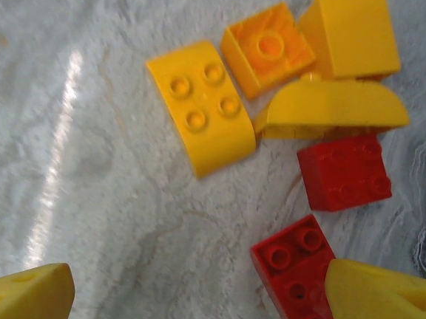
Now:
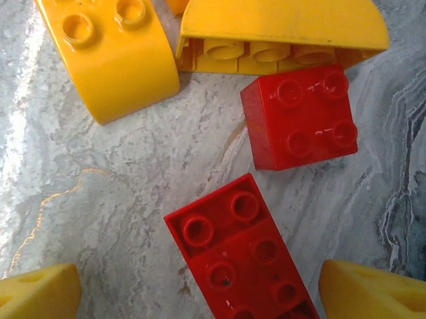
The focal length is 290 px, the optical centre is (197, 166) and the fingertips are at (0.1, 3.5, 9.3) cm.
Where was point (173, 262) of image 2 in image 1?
[251, 283]
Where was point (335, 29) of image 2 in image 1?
[370, 114]
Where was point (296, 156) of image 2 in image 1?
[345, 201]
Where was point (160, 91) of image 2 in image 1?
[242, 155]
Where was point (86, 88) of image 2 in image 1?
[195, 157]
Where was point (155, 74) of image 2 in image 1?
[241, 145]
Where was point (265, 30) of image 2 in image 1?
[321, 118]
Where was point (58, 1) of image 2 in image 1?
[180, 101]
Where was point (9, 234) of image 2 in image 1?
[133, 261]
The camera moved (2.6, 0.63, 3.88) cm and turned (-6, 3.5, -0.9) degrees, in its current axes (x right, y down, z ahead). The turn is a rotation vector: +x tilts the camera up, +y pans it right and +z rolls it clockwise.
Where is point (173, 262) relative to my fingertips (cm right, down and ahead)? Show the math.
In image 1: (251, 283)
Lens distortion: small
With the camera's turn undone = (251, 283) rotated by (6, -3.5, 0.9) degrees = (230, 249)
Parallax in x = 230 - 173 = 57 px
Pixels from centre = 230 - 197 = 33 px
Depth = (focal length * move right - pixels from centre * move ahead) / parallax = (290 * 2.6 - 33 * 3.88) / 57 = (754 - 128.04) / 57 = 625.96 / 57 = 11.0 cm
Right of the camera = (x - centre x) * depth / focal length = (173 - 197) * 11.0 / 290 = -0.9 cm
Down from the camera = (y - centre y) * depth / focal length = (262 - 166) * 11.0 / 290 = 3.6 cm
From the fingertips = (right, down, depth) - fingertips = (-0.9, 3.6, 11.0) - (0.1, 3.5, 9.3) = (-1.0, 0.1, 1.7) cm
If I closed now, would that point be between the fingertips? maybe
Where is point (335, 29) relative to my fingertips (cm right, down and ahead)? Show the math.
In image 1: (370, 114)
Lens distortion: small
With the camera's turn undone = (370, 114) rotated by (6, -3.5, 0.9) degrees = (352, 87)
Parallax in y = 87 - 29 = 58 px
Pixels from centre = 87 - 166 = -79 px
Depth = (focal length * move down - pixels from centre * move ahead) / parallax = (290 * 0.63 - (-79) * 3.88) / 58 = (182.7 - (-306.52)) / 58 = 489.22 / 58 = 8.4 cm
Right of the camera = (x - centre x) * depth / focal length = (335 - 197) * 8.4 / 290 = 4.0 cm
Down from the camera = (y - centre y) * depth / focal length = (29 - 166) * 8.4 / 290 = -4.0 cm
From the fingertips = (right, down, depth) - fingertips = (4.0, -4.0, 8.4) - (0.1, 3.5, 9.3) = (3.9, -7.5, -0.9) cm
If I closed now, would that point be between the fingertips? no
